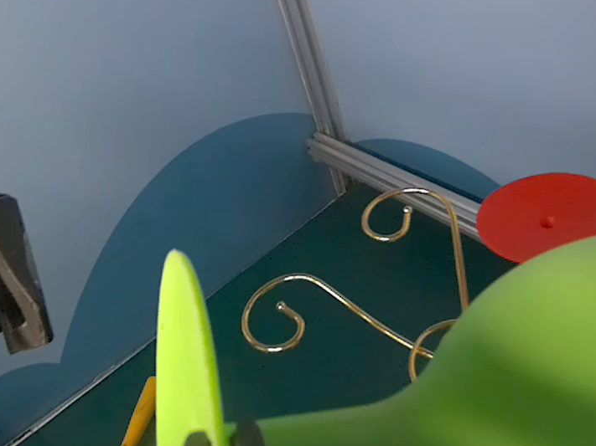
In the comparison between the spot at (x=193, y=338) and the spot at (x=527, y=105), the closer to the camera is the spot at (x=193, y=338).
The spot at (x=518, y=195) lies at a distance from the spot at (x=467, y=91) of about 37.6 cm.
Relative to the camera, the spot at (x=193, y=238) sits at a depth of 93.8 cm.
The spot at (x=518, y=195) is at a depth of 38.0 cm.
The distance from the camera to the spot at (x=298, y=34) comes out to 90.2 cm.
